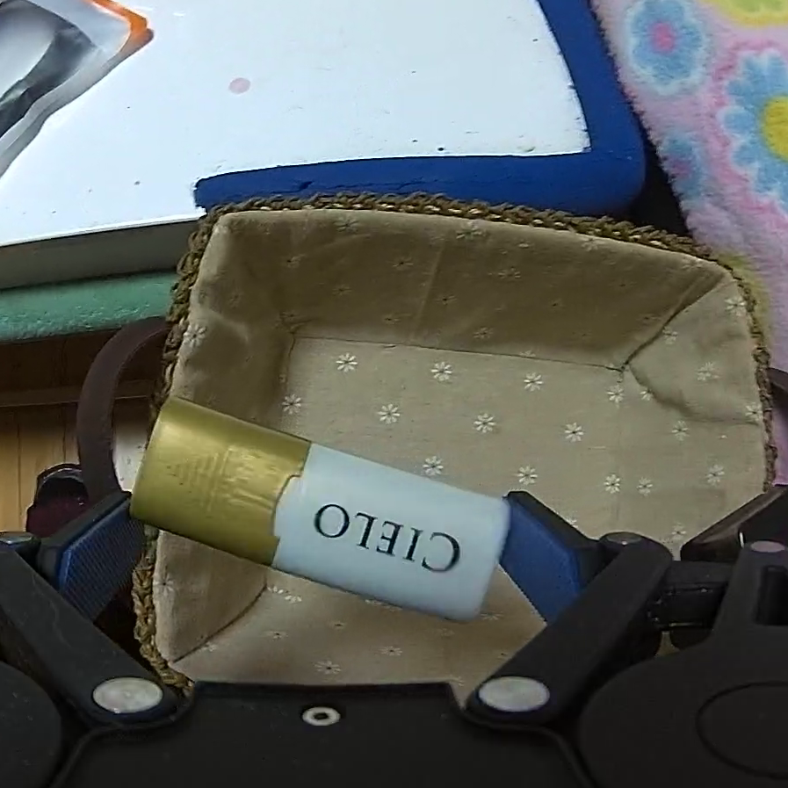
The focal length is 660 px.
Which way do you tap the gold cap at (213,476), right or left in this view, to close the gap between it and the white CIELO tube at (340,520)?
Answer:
Right.
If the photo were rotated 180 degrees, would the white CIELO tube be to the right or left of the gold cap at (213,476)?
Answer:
Left.
